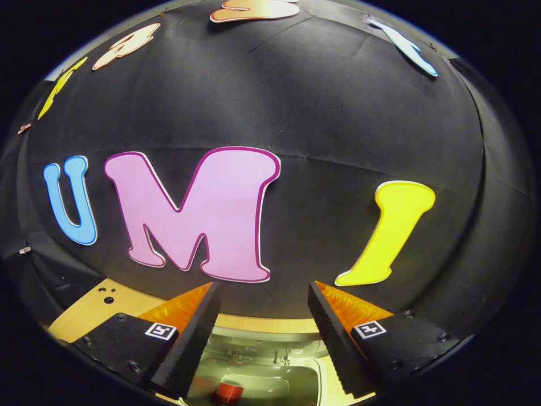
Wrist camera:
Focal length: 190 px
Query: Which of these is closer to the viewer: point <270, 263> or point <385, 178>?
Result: point <385, 178>
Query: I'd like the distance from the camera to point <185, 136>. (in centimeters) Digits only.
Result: 24.2
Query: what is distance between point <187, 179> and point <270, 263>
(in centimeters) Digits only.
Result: 22.8
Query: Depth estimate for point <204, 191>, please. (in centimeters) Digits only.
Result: 27.4
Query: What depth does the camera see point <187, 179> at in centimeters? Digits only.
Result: 26.8
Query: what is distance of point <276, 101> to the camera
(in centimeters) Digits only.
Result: 22.5
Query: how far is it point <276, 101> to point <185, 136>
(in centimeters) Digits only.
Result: 14.8
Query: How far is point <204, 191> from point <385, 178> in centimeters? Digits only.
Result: 29.5
